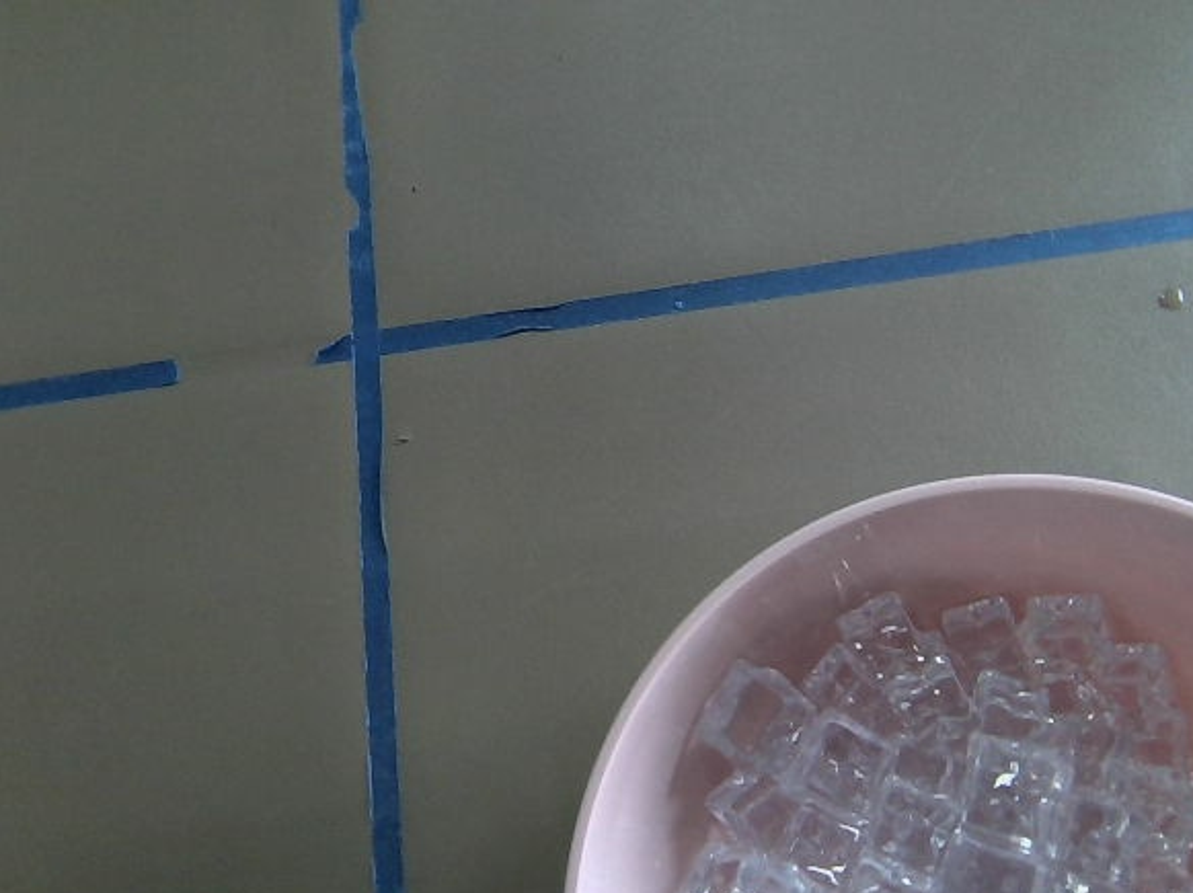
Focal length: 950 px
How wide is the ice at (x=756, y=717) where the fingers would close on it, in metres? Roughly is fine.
The ice at (x=756, y=717): about 0.03m.
